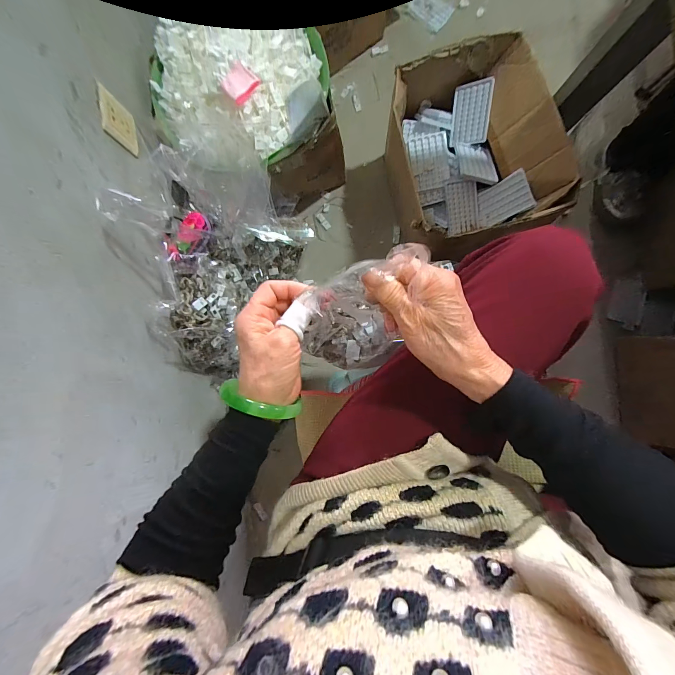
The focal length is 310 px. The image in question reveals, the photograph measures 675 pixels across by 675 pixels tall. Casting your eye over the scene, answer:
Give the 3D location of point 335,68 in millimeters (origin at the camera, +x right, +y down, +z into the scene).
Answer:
(-7, -814, 950)

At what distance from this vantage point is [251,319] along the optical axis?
269 millimetres

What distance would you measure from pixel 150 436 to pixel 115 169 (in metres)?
0.492

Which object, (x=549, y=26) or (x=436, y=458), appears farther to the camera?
(x=549, y=26)

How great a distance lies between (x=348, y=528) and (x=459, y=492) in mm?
106

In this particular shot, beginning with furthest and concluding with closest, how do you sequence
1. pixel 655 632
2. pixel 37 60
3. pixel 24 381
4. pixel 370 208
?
pixel 370 208 > pixel 37 60 > pixel 24 381 > pixel 655 632

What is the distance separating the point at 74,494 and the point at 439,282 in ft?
1.687

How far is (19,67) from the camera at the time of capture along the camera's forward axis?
42.3cm

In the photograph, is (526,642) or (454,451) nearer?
(526,642)

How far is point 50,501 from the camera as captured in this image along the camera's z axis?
37.9 centimetres

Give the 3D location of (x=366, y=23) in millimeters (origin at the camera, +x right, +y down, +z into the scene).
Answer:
(88, -950, 950)

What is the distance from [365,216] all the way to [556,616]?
3.215 feet

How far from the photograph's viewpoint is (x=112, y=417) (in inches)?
19.40

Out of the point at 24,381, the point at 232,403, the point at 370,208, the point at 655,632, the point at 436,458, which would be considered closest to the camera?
the point at 655,632

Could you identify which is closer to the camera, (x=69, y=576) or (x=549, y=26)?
(x=69, y=576)

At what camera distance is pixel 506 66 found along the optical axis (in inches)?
27.87

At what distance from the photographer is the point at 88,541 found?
16.39 inches

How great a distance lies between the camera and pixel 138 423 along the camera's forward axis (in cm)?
55.1

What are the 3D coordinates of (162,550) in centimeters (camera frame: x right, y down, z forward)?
(-14.7, 17.9, 26.4)

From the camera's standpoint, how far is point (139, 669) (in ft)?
0.534

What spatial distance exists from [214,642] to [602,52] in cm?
101.2

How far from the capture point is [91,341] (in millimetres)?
478

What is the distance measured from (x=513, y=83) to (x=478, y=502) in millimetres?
884
